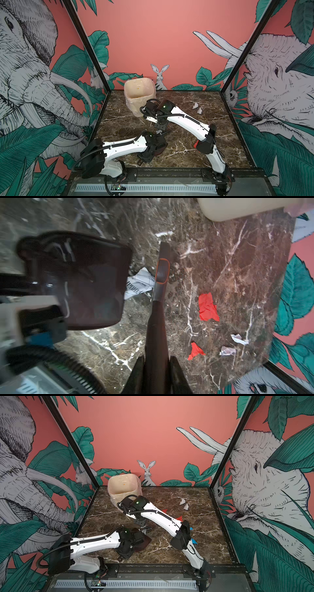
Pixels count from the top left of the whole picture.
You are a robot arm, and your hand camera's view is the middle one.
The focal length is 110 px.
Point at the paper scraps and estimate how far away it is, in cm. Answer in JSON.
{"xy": [208, 307], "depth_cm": 31.8}
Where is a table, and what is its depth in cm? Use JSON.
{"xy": [237, 265], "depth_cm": 31.4}
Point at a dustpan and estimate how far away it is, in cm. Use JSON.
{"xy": [81, 279], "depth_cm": 20.1}
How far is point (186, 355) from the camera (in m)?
0.387
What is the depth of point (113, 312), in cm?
25.4
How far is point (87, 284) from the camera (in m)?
0.208
